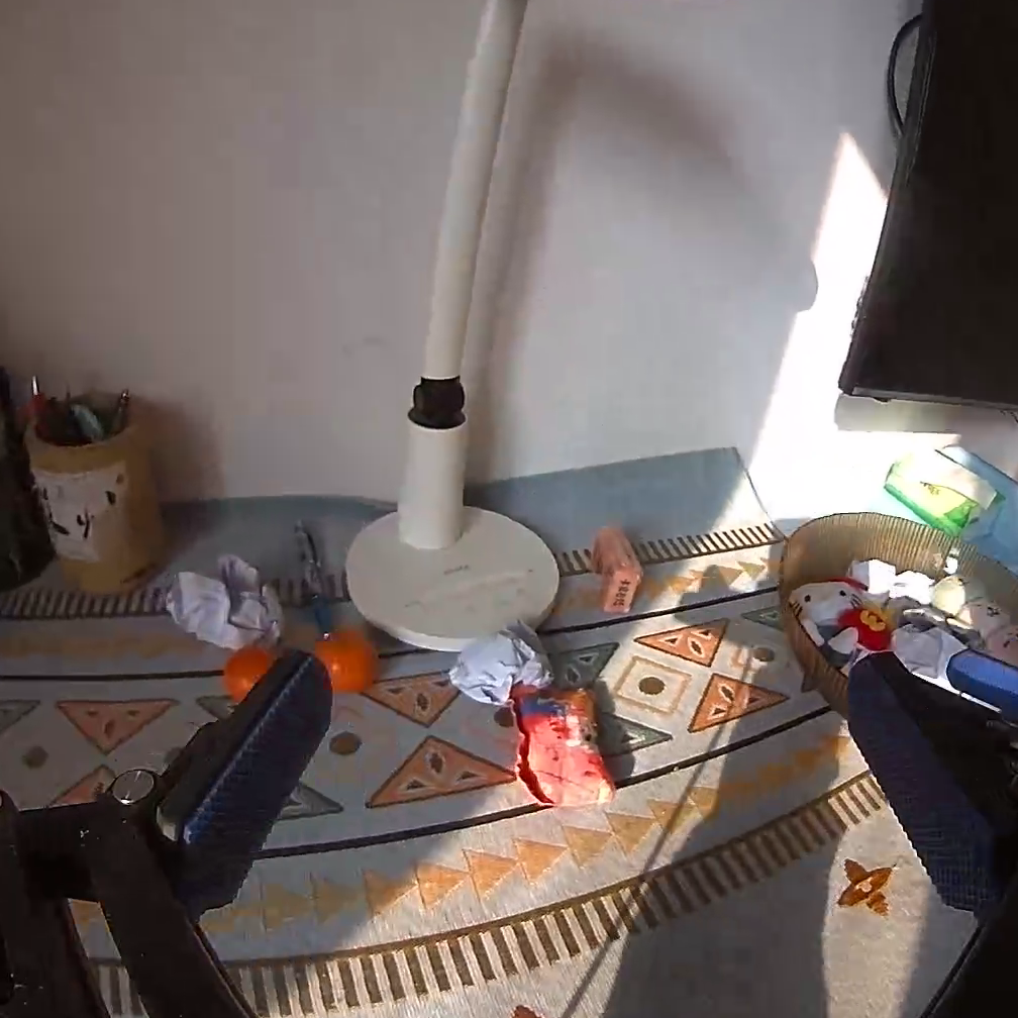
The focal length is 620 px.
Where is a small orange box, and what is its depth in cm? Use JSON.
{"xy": [615, 565], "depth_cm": 44.5}
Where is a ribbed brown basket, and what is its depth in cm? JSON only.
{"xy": [822, 546], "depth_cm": 48.9}
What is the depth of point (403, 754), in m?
0.315
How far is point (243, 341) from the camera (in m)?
0.401
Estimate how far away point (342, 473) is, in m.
0.489
